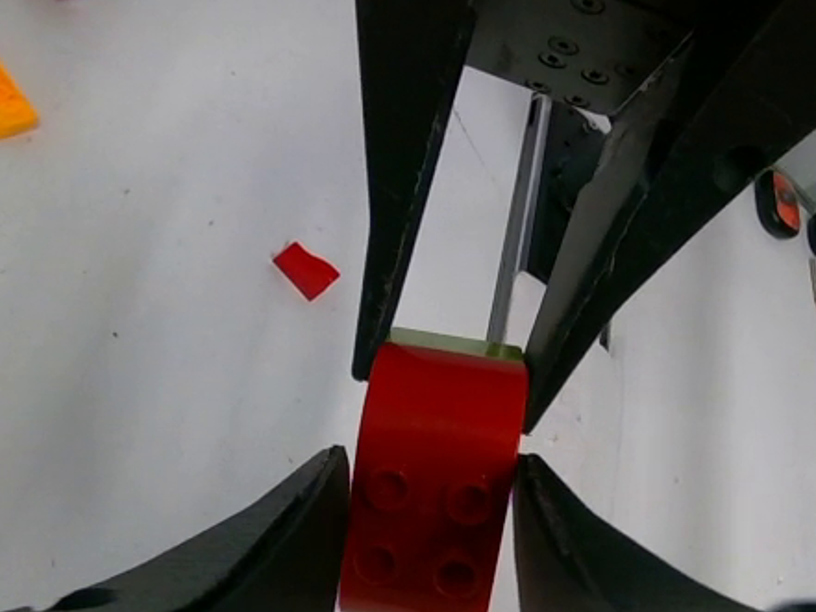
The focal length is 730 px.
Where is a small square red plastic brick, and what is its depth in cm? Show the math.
Position in the image: (304, 269)
Endpoints: (286, 248), (327, 289)
Size in pixels = sqrt((327 - 286)^2 + (289 - 248)^2) = 58 px
Actual size ≈ 3.3 cm
Depth = focal length * actual size / size in pixels = 730 * 3.3 / 58 = 41.5 cm
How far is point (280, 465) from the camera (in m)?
0.376
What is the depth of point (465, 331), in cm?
49.2
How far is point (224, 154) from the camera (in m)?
0.411
